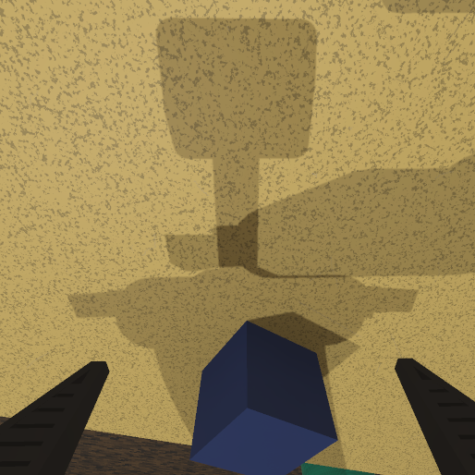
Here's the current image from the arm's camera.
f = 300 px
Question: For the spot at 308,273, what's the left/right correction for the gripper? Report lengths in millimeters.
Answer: Something like 23 mm to the right.

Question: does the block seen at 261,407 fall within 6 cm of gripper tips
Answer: Yes.

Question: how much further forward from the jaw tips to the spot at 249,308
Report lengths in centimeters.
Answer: I'd say 4.5 cm.

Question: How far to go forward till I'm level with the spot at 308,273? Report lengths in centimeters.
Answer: About 4.4 cm.

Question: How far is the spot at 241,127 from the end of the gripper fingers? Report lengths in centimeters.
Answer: Something like 7.2 cm.

